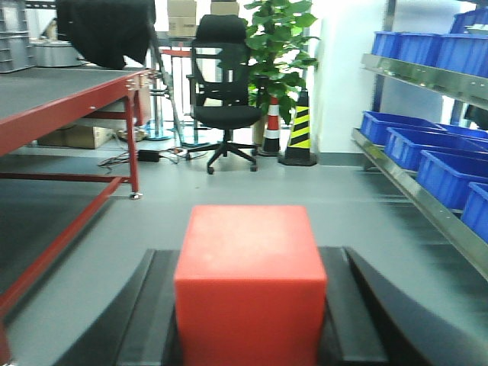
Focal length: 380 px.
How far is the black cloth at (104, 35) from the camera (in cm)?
236.1
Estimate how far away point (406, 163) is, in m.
2.000
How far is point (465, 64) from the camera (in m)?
1.607
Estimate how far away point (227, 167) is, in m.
3.055
